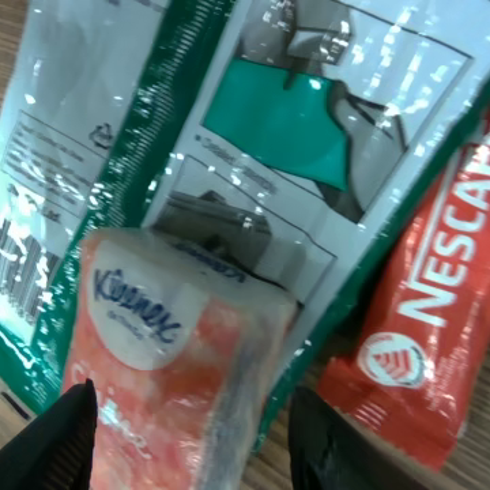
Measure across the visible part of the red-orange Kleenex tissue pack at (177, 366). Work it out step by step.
Physical size: about 5.3 cm
Edge pixels: (70, 352), (268, 379)
Apparent size = sqrt((268 - 70)^2 + (379 - 352)^2) = 200 px
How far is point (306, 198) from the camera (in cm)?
10.7
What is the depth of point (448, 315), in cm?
9.6
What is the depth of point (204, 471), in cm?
10.3
